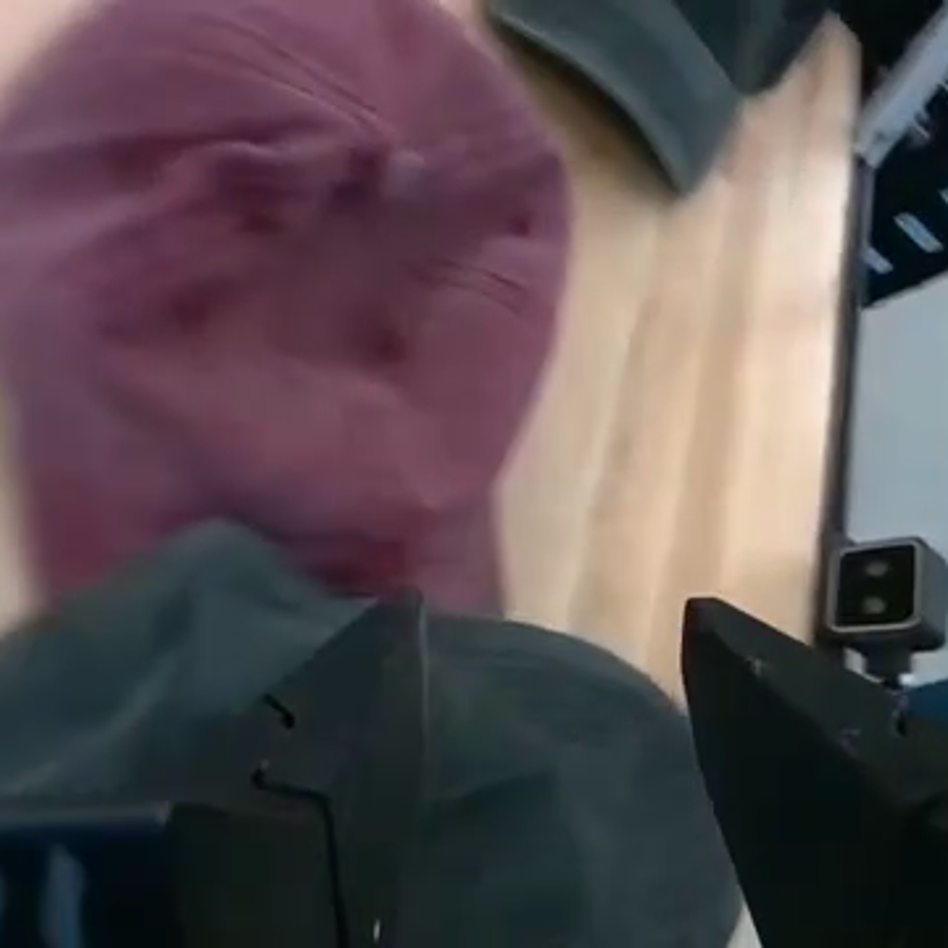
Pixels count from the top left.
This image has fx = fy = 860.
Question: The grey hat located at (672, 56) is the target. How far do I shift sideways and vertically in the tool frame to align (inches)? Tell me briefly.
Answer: You'd move 3.4 in to the right and 4.5 in up.

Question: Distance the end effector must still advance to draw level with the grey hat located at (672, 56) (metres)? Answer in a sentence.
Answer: The remaining forward travel before the fingers are even with the grey hat located at (672, 56) is 0.402 m.

